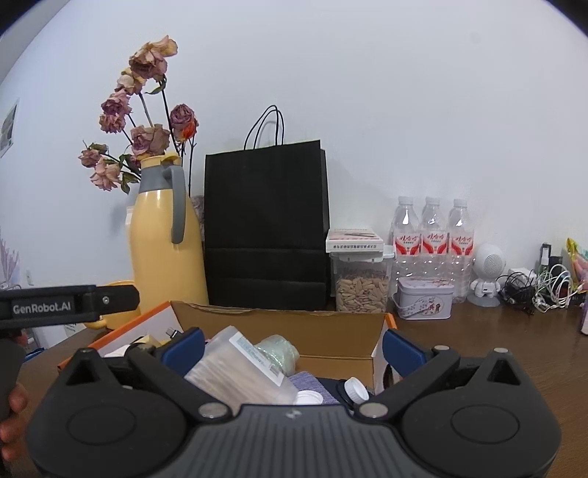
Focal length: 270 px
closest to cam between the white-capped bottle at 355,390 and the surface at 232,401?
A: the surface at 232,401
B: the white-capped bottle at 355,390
A: the surface at 232,401
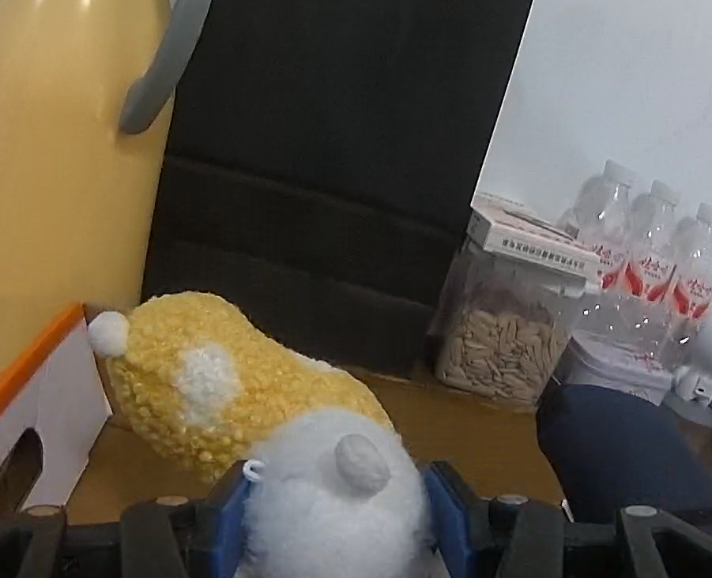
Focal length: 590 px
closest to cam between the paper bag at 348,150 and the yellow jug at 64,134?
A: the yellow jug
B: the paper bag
A: the yellow jug
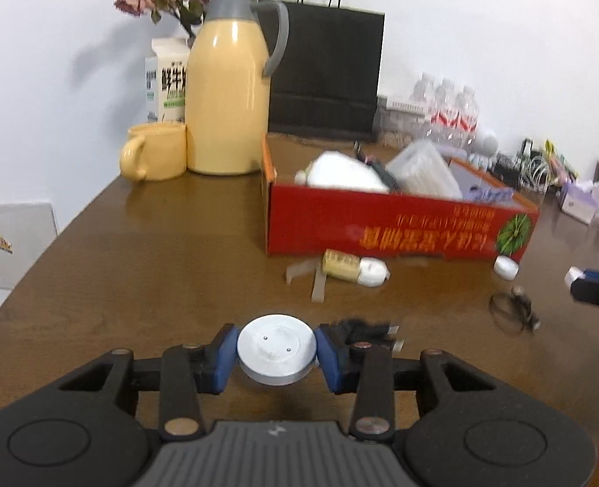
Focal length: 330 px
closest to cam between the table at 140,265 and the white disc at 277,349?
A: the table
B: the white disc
B: the white disc
